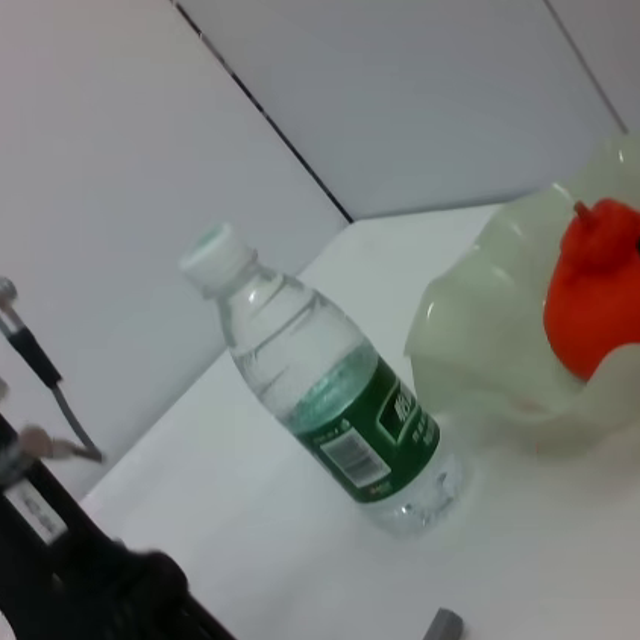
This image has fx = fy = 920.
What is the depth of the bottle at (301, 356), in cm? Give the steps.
Actual size: about 18.1 cm
Endpoints: (195, 245), (446, 509)
Size in pixels = sqrt((446 - 195)^2 + (509 - 245)^2) = 364 px
Depth = focal length * actual size / size in pixels = 920 * 18.1 / 364 = 45.7 cm
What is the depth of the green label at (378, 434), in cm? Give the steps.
Actual size: about 5.5 cm
Endpoints: (334, 476), (415, 401)
Size in pixels = sqrt((415 - 334)^2 + (476 - 401)^2) = 110 px
Depth = focal length * actual size / size in pixels = 920 * 5.5 / 110 = 46.0 cm
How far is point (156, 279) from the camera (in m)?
0.866
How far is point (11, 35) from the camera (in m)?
0.786
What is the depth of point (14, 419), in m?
0.818
